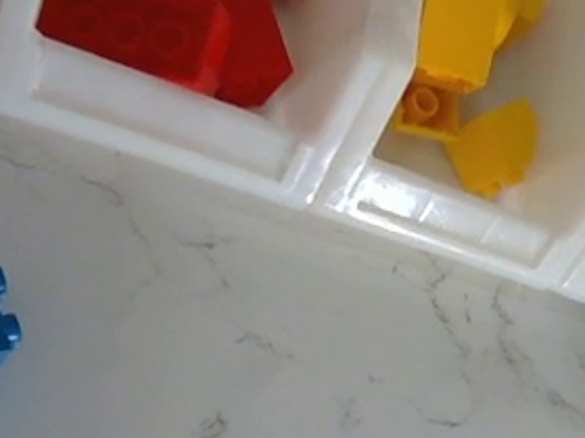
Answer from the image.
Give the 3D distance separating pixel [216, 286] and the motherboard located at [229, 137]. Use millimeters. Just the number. no motherboard in this image
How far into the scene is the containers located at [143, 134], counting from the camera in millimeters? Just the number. 288
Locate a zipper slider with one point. zipper slider not visible
